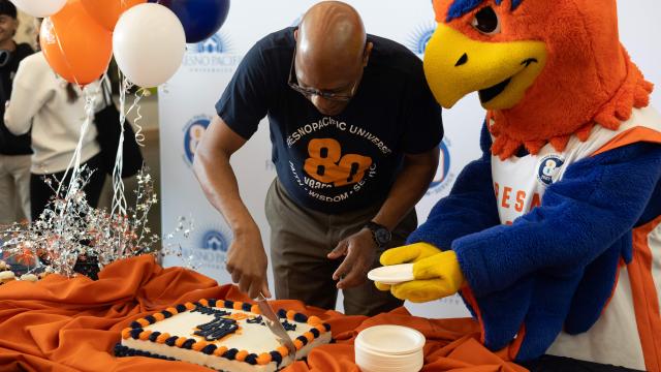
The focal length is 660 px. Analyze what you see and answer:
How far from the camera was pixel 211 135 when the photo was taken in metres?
1.74

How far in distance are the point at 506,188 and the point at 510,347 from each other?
31 centimetres

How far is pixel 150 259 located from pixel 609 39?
116cm

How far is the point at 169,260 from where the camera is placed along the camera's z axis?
10.7ft

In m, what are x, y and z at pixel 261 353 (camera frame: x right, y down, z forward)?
(-0.13, 0.31, 1.23)

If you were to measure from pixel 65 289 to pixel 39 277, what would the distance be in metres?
0.26

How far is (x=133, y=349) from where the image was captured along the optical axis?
1.32 meters

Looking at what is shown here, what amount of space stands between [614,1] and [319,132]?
0.75m

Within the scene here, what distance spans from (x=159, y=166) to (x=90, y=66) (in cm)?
155

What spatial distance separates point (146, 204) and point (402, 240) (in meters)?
0.80

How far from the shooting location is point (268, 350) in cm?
125

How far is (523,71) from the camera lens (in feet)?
3.83

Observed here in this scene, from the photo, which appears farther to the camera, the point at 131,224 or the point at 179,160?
the point at 179,160

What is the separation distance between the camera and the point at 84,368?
1.23 m

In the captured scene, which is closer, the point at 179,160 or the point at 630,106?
the point at 630,106

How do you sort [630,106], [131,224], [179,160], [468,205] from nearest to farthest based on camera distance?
1. [630,106]
2. [468,205]
3. [131,224]
4. [179,160]

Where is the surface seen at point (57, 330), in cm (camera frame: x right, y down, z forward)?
(-57, 30, 138)

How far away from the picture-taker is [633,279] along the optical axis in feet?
3.95

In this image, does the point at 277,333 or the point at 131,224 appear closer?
the point at 277,333

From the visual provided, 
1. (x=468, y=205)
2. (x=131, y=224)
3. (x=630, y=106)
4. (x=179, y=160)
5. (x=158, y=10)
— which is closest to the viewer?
(x=630, y=106)

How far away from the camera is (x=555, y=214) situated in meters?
1.11

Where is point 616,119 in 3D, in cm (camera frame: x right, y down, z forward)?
(49, -11, 114)

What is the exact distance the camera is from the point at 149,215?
3.60 m
